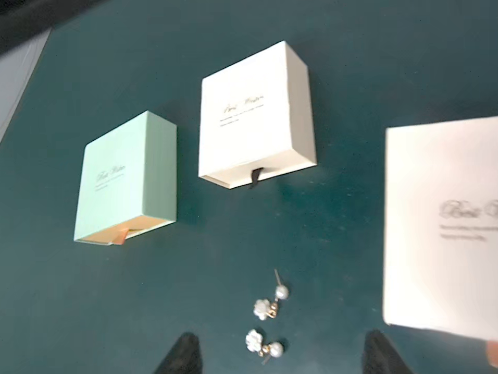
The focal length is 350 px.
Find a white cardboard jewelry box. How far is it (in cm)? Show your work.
Position in the image: (254, 97)
Edges: (201, 120), (311, 109)
Size in pixels = √((311 - 201)² + (120 - 109)²) = 111 px
True size ≈ 8.5 cm
Distance from the camera = focal length × true size / size in pixels = 350 × 8.5 / 111 = 26.8 cm
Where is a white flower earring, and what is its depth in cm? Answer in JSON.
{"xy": [265, 308], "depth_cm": 23.7}
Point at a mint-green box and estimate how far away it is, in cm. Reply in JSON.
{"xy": [126, 204], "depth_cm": 29.5}
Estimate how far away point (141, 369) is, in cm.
27.8
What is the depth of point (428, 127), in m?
0.19
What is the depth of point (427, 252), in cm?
16.7
